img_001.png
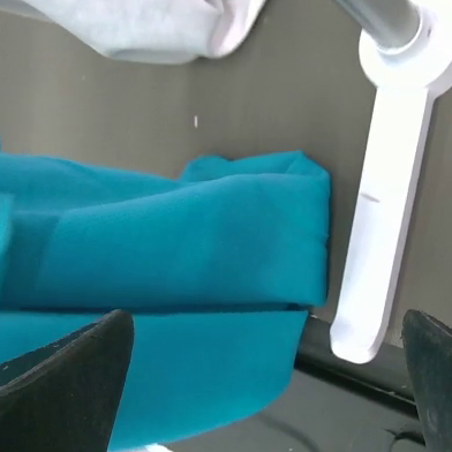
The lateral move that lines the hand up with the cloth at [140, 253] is 57mm to the left.
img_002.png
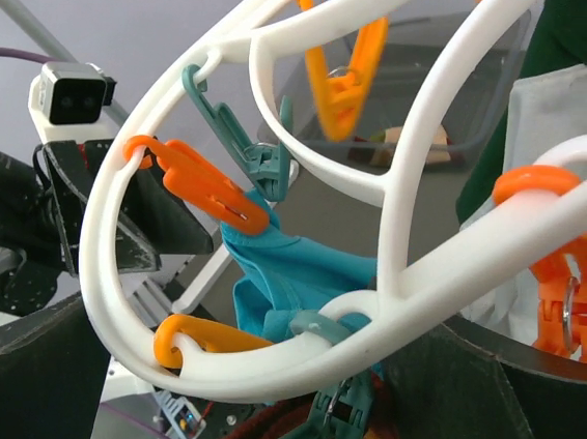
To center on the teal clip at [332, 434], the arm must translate right.
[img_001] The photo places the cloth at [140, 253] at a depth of 201mm.
